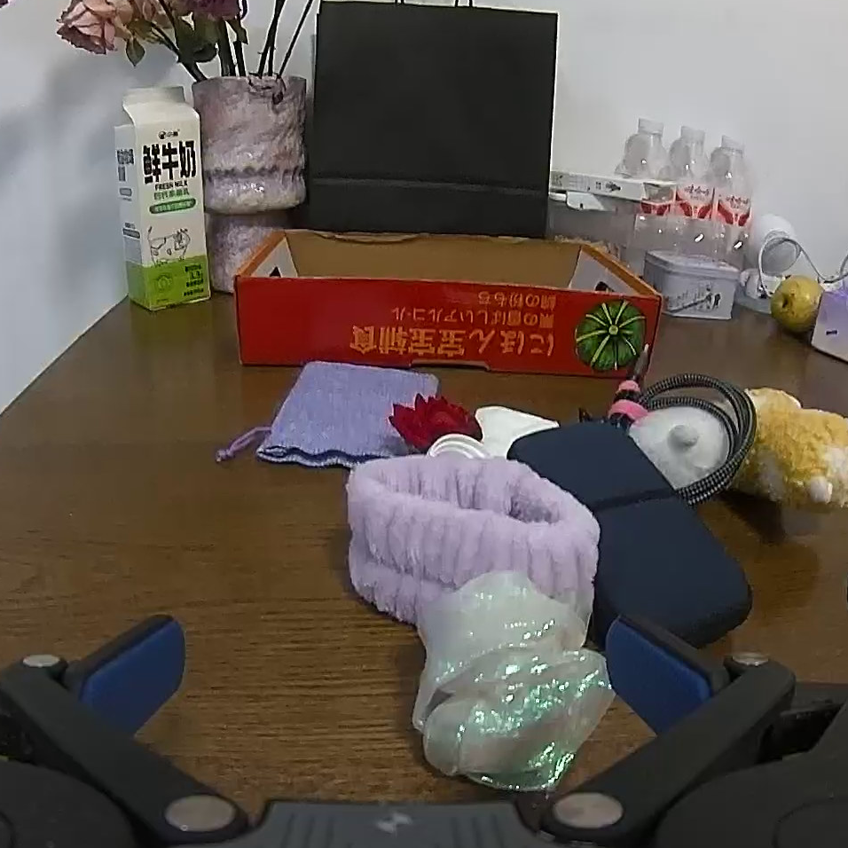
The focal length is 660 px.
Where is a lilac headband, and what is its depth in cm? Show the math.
Pixel: (431, 521)
Opposite edges: (351, 541), (599, 532)
Size in the image = sqrt((599 - 351)^2 + (541 - 532)^2) = 248 px
Actual size: about 9.4 cm
Depth = focal length * actual size / size in the image = 660 * 9.4 / 248 = 25.0 cm
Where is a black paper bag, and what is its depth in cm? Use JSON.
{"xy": [431, 124], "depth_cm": 63.4}
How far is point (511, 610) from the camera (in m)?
0.196
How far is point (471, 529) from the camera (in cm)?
23.4
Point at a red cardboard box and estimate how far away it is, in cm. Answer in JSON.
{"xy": [381, 300], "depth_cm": 47.9}
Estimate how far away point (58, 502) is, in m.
0.331
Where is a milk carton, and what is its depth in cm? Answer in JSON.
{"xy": [160, 140], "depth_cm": 57.8}
